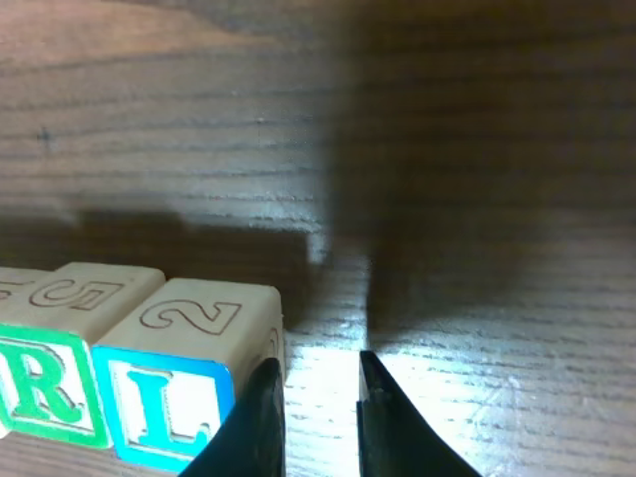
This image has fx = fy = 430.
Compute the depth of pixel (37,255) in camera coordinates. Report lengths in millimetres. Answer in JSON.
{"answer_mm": 116}
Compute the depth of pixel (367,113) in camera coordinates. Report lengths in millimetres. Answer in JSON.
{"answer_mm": 84}
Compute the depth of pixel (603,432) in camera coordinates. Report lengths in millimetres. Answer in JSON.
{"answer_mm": 97}
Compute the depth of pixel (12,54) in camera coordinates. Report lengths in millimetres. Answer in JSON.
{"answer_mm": 97}
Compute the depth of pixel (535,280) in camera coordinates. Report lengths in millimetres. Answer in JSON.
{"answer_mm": 89}
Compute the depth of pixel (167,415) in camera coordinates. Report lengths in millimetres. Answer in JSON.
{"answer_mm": 82}
